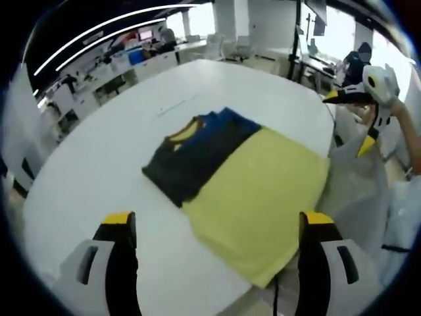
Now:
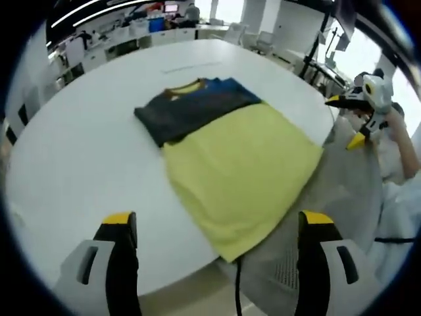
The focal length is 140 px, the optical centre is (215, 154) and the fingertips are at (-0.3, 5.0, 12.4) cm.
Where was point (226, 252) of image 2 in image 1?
[258, 280]
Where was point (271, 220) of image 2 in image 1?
[293, 243]
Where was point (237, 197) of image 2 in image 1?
[259, 234]
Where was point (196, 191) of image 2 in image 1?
[221, 238]
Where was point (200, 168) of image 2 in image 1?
[221, 218]
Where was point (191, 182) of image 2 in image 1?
[216, 233]
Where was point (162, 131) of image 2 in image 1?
[176, 191]
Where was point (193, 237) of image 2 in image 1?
[226, 276]
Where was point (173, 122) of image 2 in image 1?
[183, 178]
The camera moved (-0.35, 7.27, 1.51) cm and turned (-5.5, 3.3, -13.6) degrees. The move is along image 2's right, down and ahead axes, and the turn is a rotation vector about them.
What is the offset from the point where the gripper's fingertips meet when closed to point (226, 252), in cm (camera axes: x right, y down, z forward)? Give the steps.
In image 1: (258, 280)
Lens distortion: too large to triangulate
Depth by eye ~ 17.0 cm
Right of the camera ~ 1.5 cm
Down from the camera ~ 14.4 cm
Offset = (right, down, depth) - fingertips = (1.5, 14.4, 17.0) - (-0.3, 5.0, 12.4) = (1.8, 9.4, 4.6) cm
Between the fingers? no
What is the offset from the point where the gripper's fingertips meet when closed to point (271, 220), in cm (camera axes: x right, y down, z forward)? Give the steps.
In image 1: (293, 243)
Lens distortion: too large to triangulate
Depth by eye ~ 21.0 cm
Right of the camera ~ 9.6 cm
Down from the camera ~ 11.4 cm
Offset = (right, down, depth) - fingertips = (9.6, 11.4, 21.0) - (-0.3, 5.0, 12.4) = (9.9, 6.4, 8.6) cm
Between the fingers? no
